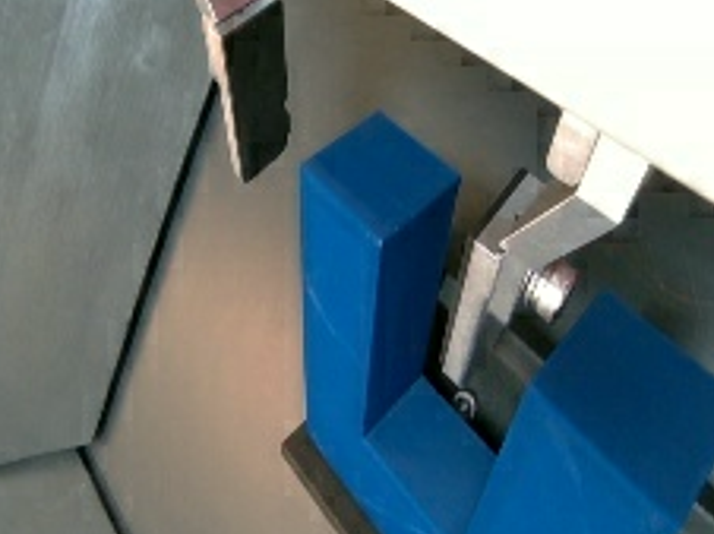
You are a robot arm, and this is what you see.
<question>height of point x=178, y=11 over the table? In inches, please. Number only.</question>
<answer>1.0</answer>
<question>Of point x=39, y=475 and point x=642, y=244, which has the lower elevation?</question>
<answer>point x=642, y=244</answer>
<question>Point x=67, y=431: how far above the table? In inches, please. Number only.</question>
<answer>0.8</answer>
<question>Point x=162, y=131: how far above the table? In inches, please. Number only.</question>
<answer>0.7</answer>
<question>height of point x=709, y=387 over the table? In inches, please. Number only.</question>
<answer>2.9</answer>
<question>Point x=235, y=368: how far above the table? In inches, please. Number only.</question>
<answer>0.0</answer>
